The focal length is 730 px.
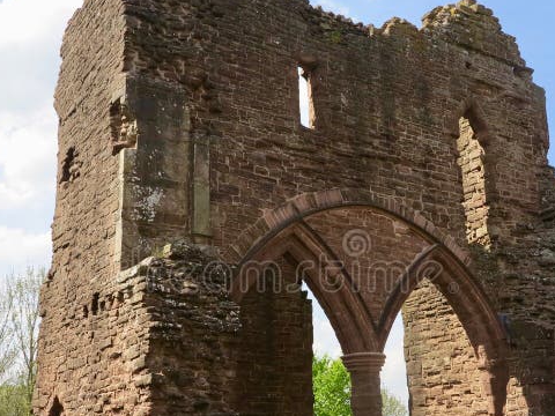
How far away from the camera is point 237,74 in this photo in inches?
402

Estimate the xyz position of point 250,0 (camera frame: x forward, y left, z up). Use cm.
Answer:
(1077, 39, 299)

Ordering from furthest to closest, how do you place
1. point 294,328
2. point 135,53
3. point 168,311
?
point 294,328 > point 135,53 > point 168,311

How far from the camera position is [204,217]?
9.17 m

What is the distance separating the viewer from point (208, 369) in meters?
7.69

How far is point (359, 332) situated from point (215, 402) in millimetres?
4332

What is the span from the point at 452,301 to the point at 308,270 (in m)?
2.41

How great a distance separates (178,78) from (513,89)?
6.65 metres

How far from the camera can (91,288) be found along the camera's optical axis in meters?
9.21

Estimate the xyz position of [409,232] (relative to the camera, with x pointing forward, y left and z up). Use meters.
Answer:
(12.27, -2.24, -0.42)

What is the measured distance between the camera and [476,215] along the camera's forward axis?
1200 centimetres

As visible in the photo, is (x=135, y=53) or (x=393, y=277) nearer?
(x=135, y=53)

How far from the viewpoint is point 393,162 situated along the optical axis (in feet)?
36.9

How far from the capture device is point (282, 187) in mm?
10108

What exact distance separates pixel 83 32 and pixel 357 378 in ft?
21.8

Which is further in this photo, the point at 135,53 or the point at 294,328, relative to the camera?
the point at 294,328

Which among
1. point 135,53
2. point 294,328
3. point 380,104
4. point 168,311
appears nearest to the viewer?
point 168,311

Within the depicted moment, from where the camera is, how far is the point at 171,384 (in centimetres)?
739

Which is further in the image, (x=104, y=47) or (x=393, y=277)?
(x=393, y=277)

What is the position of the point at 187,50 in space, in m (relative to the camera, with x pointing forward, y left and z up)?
(9.82, 1.19, 2.08)

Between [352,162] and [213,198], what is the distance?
2498 mm

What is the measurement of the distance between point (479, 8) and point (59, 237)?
842 cm

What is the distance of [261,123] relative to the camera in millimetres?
10223
